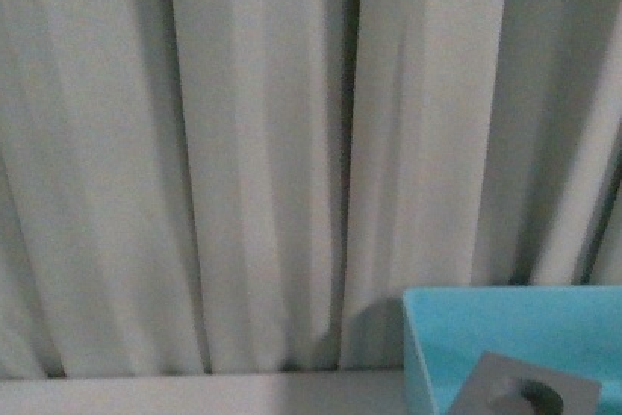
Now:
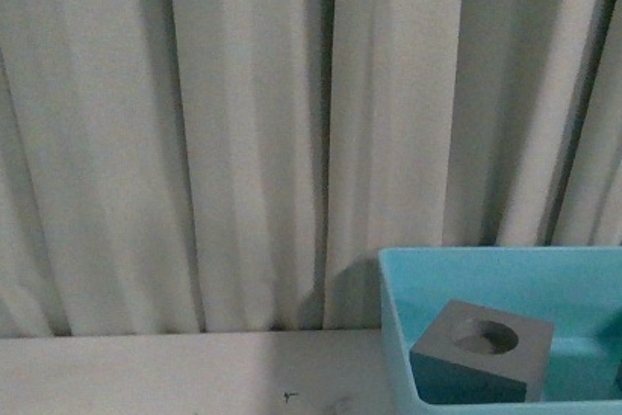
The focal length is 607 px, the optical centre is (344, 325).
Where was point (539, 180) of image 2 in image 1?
[581, 213]
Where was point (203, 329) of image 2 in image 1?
[209, 370]
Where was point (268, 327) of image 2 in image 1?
[279, 368]
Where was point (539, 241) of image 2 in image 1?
[577, 276]
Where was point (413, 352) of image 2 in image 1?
out of view
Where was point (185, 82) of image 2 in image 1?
[188, 108]
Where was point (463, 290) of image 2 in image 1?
[494, 331]
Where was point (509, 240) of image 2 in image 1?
[545, 275]
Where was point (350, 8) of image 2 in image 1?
[378, 25]
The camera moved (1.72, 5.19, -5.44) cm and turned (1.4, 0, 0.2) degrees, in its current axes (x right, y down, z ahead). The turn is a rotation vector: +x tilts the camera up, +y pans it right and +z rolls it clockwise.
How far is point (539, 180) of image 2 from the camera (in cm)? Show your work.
In image 1: (581, 213)
Lens distortion: small
Without the rotation = (581, 213) rotated by (-1.4, 0, -0.2) degrees = (580, 227)
Shift in y = 227 - 180 = 47 px
Pixels from centre = 227 - 325 = -98 px
Depth = (focal length * move down - pixels from centre * move ahead) / shift = (607 * 5.19 - (-98) * (-5.44)) / 47 = (3150.33 - 533.12) / 47 = 2617.21 / 47 = 55.7 cm
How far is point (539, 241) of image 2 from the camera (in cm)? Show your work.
In image 1: (577, 276)
Lens distortion: small
Without the rotation = (577, 276) rotated by (-1.4, 0, -0.2) degrees = (576, 290)
Shift in y = 290 - 241 = 49 px
Pixels from centre = 290 - 325 = -35 px
Depth = (focal length * move down - pixels from centre * move ahead) / shift = (607 * 5.19 - (-35) * (-5.44)) / 49 = (3150.33 - 190.4) / 49 = 2959.93 / 49 = 60.4 cm
